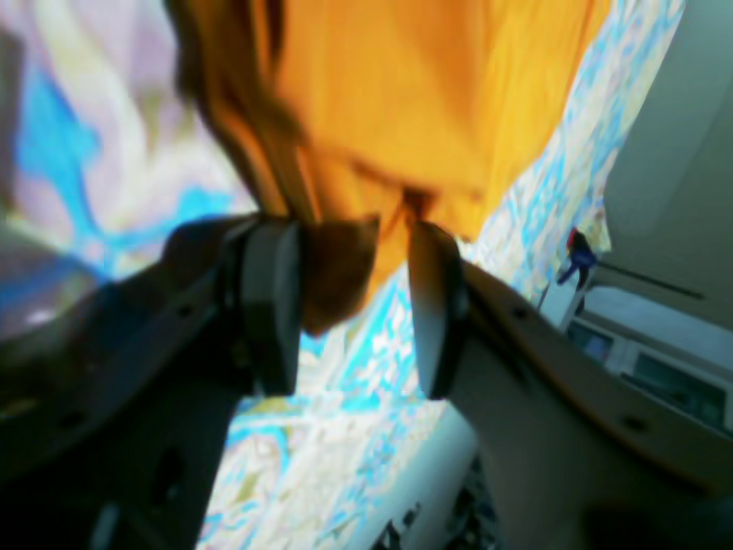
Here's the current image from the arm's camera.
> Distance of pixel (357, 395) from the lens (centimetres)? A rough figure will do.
About 23 cm
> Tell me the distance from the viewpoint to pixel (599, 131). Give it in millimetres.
About 492 mm
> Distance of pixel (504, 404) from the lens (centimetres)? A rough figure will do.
About 8 cm
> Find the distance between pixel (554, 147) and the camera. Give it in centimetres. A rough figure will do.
About 36 cm
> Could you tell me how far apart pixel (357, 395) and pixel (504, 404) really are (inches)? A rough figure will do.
About 6 in
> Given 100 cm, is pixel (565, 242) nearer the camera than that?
Yes
